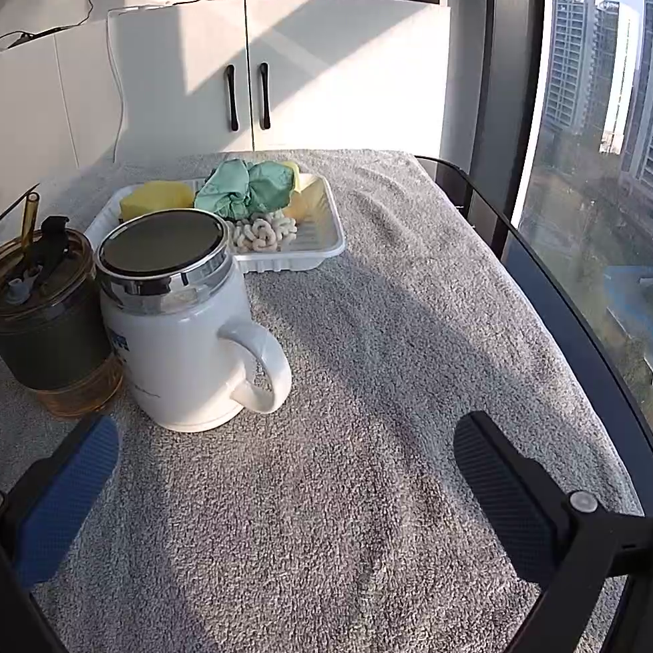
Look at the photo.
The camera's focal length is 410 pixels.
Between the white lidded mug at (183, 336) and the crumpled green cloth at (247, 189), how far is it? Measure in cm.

approx. 23 cm

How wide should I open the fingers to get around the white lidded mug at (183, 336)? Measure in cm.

approx. 8 cm

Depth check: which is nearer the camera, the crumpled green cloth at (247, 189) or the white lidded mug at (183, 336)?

the white lidded mug

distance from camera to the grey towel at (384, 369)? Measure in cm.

approx. 29 cm

